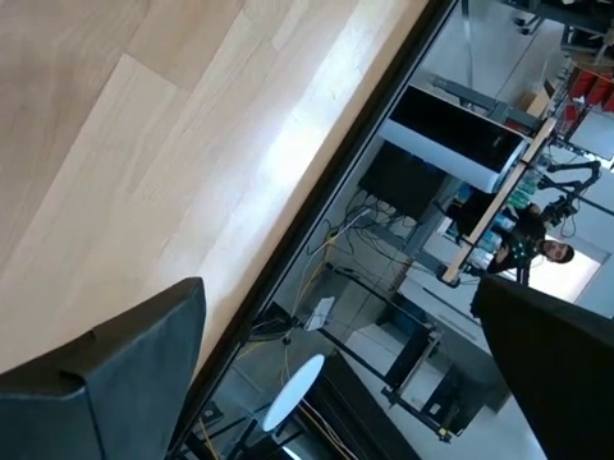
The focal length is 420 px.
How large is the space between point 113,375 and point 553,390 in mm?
80

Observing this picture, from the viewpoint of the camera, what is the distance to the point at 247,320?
16.59 inches

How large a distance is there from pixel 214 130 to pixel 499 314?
20.5 centimetres

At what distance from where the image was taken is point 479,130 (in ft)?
3.327

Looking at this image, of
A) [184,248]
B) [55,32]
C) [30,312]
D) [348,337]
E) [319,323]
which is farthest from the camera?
[348,337]

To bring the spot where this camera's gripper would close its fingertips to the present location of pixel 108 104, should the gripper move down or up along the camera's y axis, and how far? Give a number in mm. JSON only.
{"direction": "up", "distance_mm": 76}

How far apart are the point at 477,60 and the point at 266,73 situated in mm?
3506

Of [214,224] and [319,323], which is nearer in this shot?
[214,224]

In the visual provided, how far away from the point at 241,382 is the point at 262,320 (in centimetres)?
300.6

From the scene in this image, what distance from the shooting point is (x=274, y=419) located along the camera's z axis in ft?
6.071

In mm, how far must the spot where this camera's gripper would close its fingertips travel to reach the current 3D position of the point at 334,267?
3393

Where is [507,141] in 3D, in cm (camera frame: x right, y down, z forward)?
(47.7, -21.2, 99.7)

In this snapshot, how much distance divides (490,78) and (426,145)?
302.2cm

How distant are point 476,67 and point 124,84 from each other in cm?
364.2

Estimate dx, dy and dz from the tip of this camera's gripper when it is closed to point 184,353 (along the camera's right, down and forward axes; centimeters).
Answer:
(-3.5, 0.9, -1.9)

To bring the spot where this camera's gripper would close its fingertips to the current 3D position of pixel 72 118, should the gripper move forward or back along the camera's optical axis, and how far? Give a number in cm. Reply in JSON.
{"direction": "forward", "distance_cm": 6.8}

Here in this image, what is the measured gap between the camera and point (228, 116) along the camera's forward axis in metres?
0.258

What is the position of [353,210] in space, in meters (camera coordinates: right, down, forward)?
(0.351, -0.151, 3.177)

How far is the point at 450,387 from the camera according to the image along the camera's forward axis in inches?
127.34

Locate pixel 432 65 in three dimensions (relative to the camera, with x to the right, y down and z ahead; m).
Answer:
(0.825, -1.079, 2.734)

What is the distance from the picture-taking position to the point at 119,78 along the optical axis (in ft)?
0.609

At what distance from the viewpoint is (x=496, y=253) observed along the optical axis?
305.0cm

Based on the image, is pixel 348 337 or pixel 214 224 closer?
pixel 214 224

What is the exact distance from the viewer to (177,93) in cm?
21.7

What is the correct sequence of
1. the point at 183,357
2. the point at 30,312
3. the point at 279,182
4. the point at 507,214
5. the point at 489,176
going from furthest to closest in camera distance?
the point at 507,214 → the point at 489,176 → the point at 279,182 → the point at 30,312 → the point at 183,357

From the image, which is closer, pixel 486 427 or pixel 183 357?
pixel 183 357

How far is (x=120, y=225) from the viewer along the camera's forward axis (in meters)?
0.234
